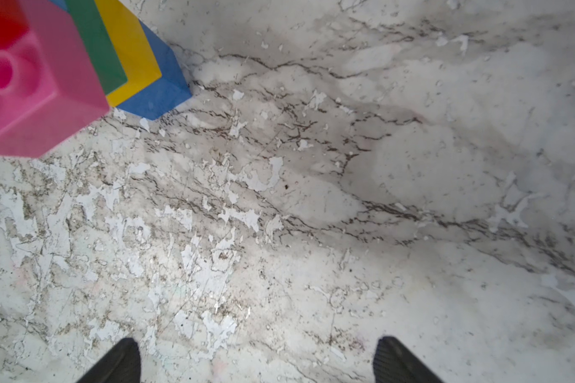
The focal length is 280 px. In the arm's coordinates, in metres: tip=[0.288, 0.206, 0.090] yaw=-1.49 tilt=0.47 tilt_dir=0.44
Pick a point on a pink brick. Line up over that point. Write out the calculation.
Pink brick: pixel (33, 97)
Going straight down, the gripper lands at: (274, 278)
Gap right in the picture: about -0.044 m
Gap up in the picture: about 0.072 m
Picture right, in the arm's axes = (cos(yaw), sin(yaw)) = (cos(-1.49), sin(-1.49)) = (0.081, -0.997)
Picture up, in the arm's axes = (-sin(yaw), cos(yaw)) = (0.997, 0.081)
Move = gap right * picture right + gap up * picture up = -0.044 * (0.081, -0.997) + 0.072 * (0.997, 0.081) = (0.068, 0.050) m
Goal = tip + move = (0.288, 0.206) + (0.068, 0.050) = (0.356, 0.256) m
Length of the move = sqrt(0.068^2 + 0.050^2) = 0.084 m
Lined up before moving (within 0.02 m)? 0.084 >= 0.02, so no
